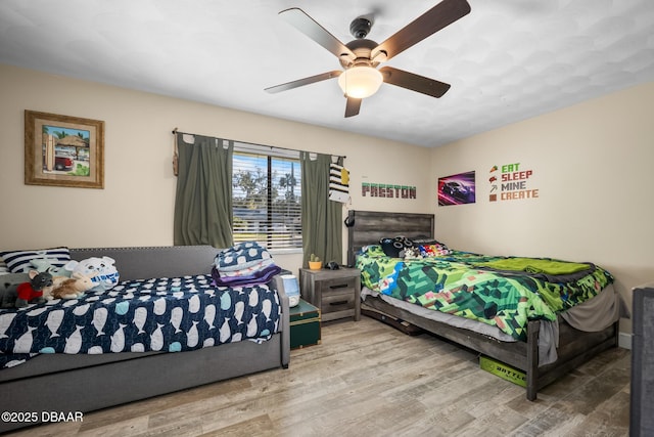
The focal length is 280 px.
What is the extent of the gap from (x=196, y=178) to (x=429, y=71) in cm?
246

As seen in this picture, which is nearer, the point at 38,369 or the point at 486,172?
the point at 38,369

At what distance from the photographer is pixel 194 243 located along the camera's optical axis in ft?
9.55

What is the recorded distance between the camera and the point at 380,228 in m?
4.06

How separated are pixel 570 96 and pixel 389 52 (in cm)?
242

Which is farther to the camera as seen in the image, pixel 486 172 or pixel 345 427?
pixel 486 172

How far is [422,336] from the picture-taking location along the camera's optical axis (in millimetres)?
2891

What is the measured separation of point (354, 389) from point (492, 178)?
128 inches

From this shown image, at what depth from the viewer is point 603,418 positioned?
1.67m

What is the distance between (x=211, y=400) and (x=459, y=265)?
2322mm

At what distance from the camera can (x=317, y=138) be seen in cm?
372

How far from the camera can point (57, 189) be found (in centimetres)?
245

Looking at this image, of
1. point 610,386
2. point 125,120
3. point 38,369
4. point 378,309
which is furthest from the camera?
point 378,309

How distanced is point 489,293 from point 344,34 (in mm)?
2171

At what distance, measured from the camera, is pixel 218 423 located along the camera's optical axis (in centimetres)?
161

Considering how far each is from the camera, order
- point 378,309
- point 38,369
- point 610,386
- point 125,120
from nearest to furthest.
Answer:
point 38,369 < point 610,386 < point 125,120 < point 378,309

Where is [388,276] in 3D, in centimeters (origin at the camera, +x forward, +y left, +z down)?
(307, -68, 64)

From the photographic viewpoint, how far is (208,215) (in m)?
2.97

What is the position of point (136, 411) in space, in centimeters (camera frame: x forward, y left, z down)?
(171, 117, 118)

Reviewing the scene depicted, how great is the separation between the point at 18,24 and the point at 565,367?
4551 mm

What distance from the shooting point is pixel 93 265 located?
218cm

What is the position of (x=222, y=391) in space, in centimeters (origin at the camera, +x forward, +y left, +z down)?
(192, 73, 120)

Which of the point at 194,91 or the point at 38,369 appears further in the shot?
the point at 194,91
